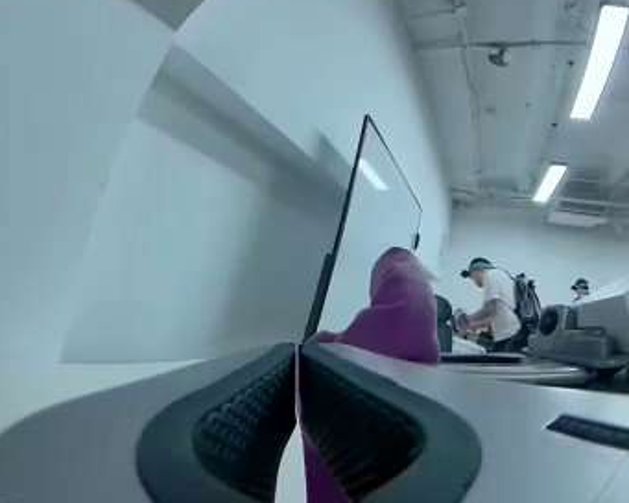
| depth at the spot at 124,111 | 40.5 centimetres |
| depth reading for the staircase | Not in the image |
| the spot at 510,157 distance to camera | 340.0 centimetres |
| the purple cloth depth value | 14.5 centimetres |
